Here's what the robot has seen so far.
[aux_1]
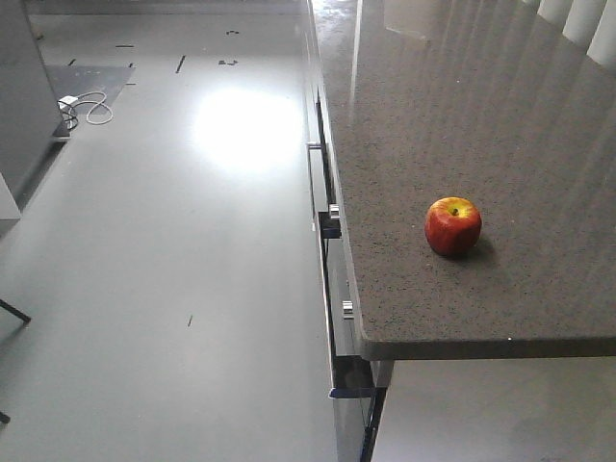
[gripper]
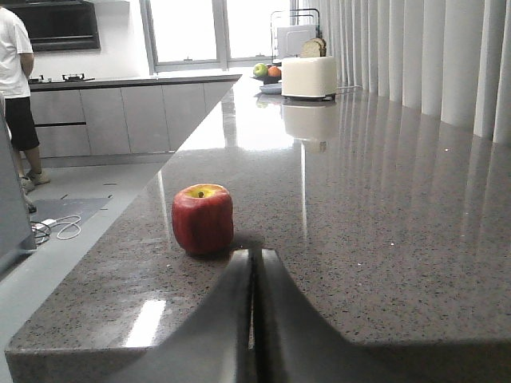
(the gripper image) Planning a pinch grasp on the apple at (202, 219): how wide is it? I'd say 6.4 cm.
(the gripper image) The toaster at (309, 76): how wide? 16.1 cm wide.
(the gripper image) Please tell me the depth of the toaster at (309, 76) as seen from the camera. The toaster at (309, 76) sits about 163.7 cm away.
